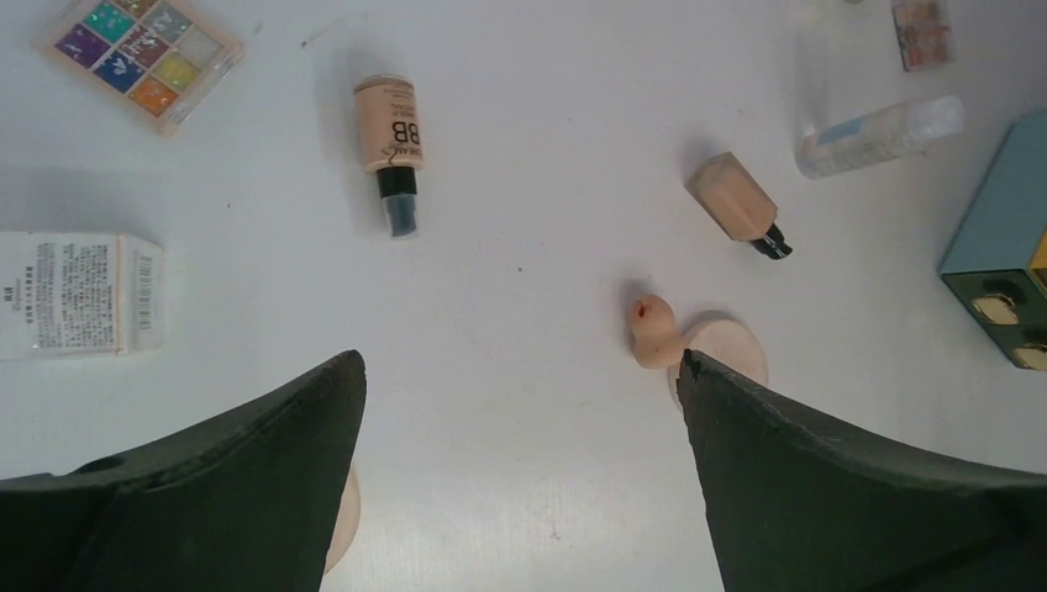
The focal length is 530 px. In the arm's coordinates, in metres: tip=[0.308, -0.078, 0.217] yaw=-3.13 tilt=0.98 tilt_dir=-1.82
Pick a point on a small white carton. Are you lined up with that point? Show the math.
Small white carton: pixel (82, 280)
Spot straight below the gripper: (409, 342)
Error right in the image ≈ -0.155 m
Error up in the image ≈ 0.032 m
Image right, in the arm's axes = (cos(yaw), sin(yaw)) = (cos(-3.13), sin(-3.13)) = (-1.000, -0.012)
Image up, in the arm's axes = (-sin(yaw), cos(yaw)) = (0.012, -1.000)
Move = error right × image right + error up × image up = -0.155 × (-1.000, -0.012) + 0.032 × (0.012, -1.000) = (0.155, -0.030) m
Goal = tip + move = (0.308, -0.078) + (0.155, -0.030) = (0.463, -0.108) m
Length of the move = √(0.155² + (-0.030)²) = 0.158 m
Lined up (within 0.02 m)? 0.158 ≥ 0.02, so no
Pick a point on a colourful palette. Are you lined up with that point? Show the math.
Colourful palette: pixel (143, 46)
Spot straight below the gripper: (409, 342)
Error right in the image ≈ -0.148 m
Error up in the image ≈ 0.168 m
Image right, in the arm's axes = (cos(yaw), sin(yaw)) = (cos(-3.13), sin(-3.13)) = (-1.000, -0.012)
Image up, in the arm's axes = (-sin(yaw), cos(yaw)) = (0.012, -1.000)
Move = error right × image right + error up × image up = -0.148 × (-1.000, -0.012) + 0.168 × (0.012, -1.000) = (0.150, -0.166) m
Goal = tip + move = (0.308, -0.078) + (0.150, -0.166) = (0.458, -0.244) m
Length of the move = √(0.150² + (-0.166)²) = 0.224 m
Lined up (within 0.02 m)? 0.224 ≥ 0.02, so no
